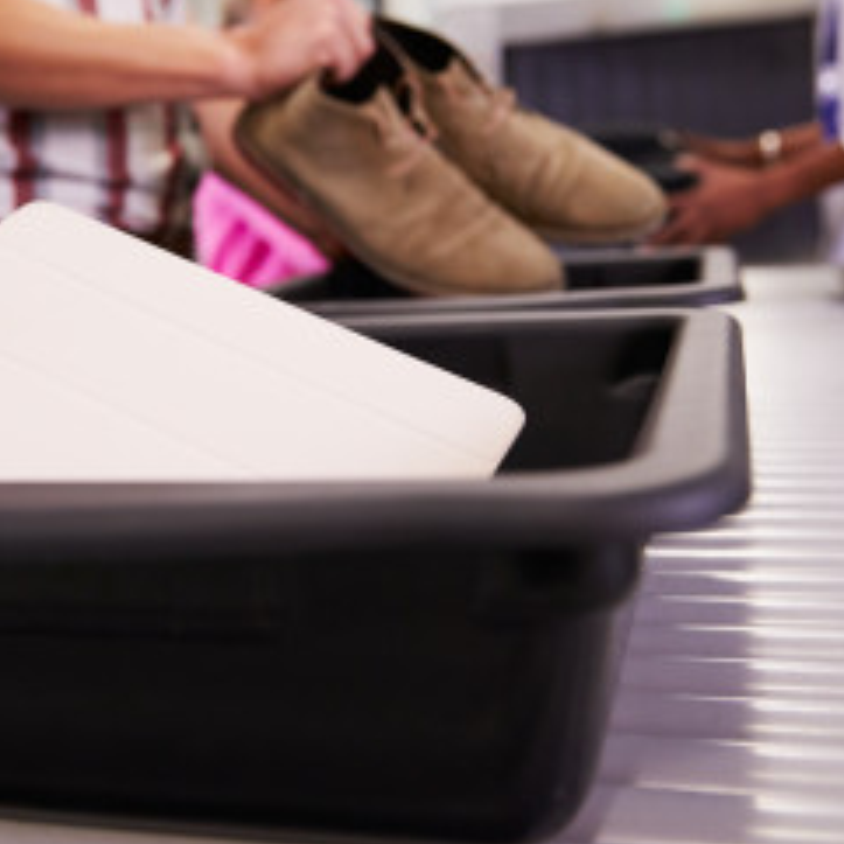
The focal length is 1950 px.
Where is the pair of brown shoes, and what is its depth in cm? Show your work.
Position in the image: (443, 173)
Edge pixels: (246, 110), (646, 232)
Size in the image = sqrt((646 - 246)^2 + (232 - 110)^2) = 418 px
Real size: about 26.2 cm
Depth = focal length * real size / size in the image = 1950 * 26.2 / 418 = 122.2 cm
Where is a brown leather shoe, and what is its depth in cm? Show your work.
Position in the image: (390, 187)
Edge pixels: (271, 99), (551, 288)
Size in the image = sqrt((551 - 271)^2 + (288 - 99)^2) = 338 px
Real size: about 20.9 cm
Depth = focal length * real size / size in the image = 1950 * 20.9 / 338 = 120.6 cm
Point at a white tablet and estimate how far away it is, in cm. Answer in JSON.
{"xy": [145, 379], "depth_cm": 71.2}
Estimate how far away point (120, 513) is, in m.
0.59
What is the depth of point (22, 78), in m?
1.20
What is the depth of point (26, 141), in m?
1.27
